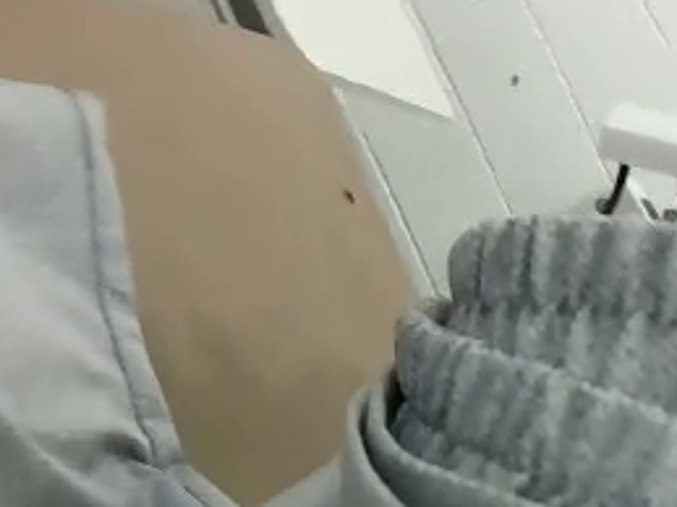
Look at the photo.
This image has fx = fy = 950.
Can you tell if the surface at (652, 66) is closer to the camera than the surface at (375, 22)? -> Nope.
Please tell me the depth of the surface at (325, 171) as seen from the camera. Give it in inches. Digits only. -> 27.4
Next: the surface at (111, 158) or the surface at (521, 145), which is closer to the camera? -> surface at (111, 158)
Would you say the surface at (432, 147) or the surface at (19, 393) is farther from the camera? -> surface at (432, 147)
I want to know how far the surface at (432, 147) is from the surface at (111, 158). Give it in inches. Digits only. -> 53.9
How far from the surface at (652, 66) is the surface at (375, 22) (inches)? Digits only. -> 29.8
